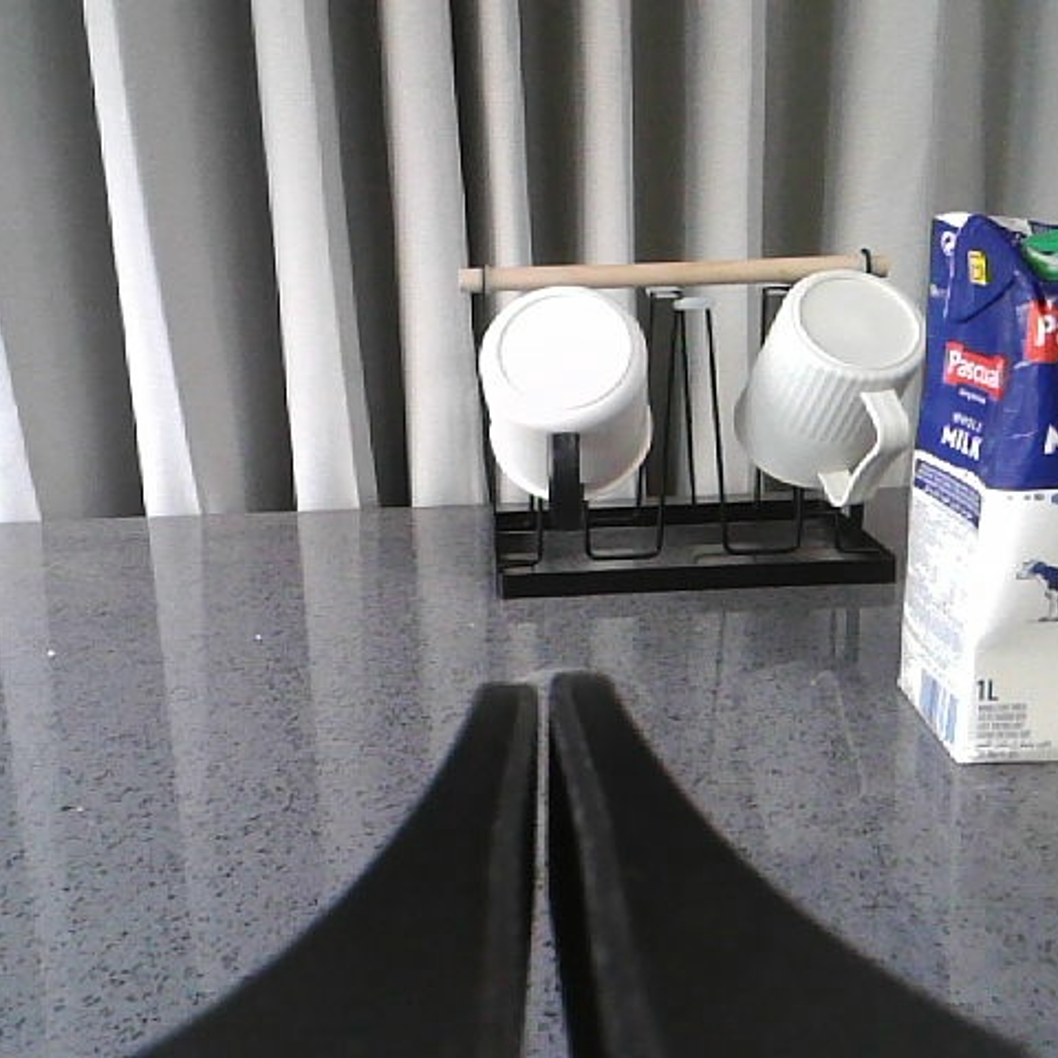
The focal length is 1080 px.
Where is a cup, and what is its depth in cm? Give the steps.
Pixel: (818, 417)
Opposite edges: (796, 483), (885, 284)
Apparent span = √((885 - 796)² + (483 - 284)²) = 218 px
Physical span ≈ 11.5 cm
Depth = focal length × physical span / apparent span = 1080 × 11.5 / 218 = 57.0 cm
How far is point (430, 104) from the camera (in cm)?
69.6
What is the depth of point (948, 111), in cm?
73.1
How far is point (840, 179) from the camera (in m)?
0.748
